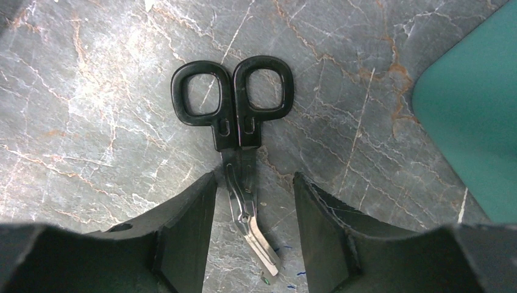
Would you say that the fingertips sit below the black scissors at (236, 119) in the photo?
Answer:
Yes.
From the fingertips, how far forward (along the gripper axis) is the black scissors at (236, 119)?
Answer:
0.7 in.
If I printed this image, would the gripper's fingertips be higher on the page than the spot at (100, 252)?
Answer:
Yes.
